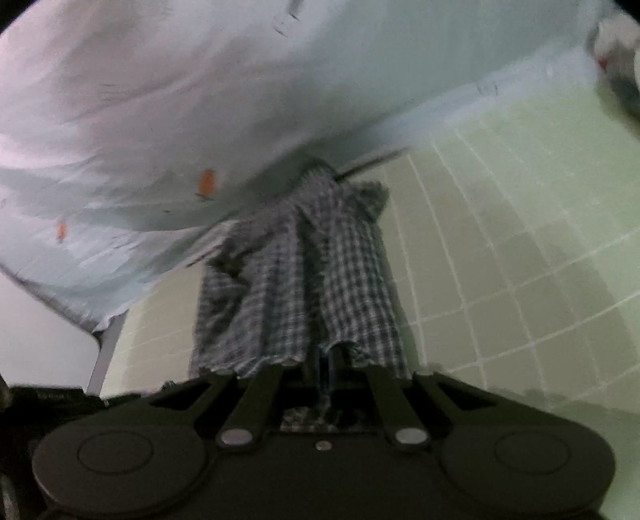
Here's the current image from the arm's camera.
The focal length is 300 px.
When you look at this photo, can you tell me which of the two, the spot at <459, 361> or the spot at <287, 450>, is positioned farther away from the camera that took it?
the spot at <459, 361>
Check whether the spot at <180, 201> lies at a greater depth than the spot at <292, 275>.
yes
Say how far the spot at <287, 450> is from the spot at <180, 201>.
roughly 0.495m
